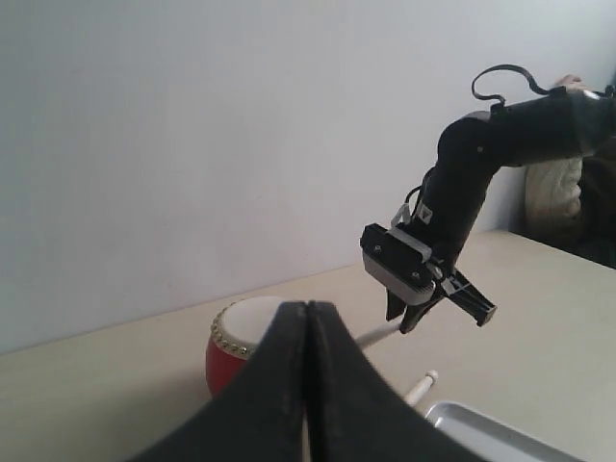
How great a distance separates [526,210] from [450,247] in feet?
2.500

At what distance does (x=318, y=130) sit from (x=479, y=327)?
0.382 meters

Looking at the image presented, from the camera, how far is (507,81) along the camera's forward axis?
94.3cm

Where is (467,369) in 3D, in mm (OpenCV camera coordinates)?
(200, 198, 594)

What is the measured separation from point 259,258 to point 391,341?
25.7cm

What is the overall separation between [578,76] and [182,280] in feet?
3.090

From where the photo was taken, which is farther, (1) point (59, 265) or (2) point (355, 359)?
(1) point (59, 265)

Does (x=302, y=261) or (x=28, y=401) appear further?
(x=302, y=261)

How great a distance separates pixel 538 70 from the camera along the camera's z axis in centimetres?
97.7

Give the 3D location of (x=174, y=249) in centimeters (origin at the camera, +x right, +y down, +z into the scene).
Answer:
(-19.5, 5.9, 70.5)

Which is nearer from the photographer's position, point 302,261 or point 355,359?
point 355,359

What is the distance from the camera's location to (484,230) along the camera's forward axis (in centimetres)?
106.3

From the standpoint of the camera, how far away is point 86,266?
64.8 cm

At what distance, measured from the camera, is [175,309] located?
0.739m

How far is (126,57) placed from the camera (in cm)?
58.3

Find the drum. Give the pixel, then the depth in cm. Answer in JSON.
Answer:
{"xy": [236, 337], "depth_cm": 48.8}

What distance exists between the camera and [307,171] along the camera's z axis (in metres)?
0.776

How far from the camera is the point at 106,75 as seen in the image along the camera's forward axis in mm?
579
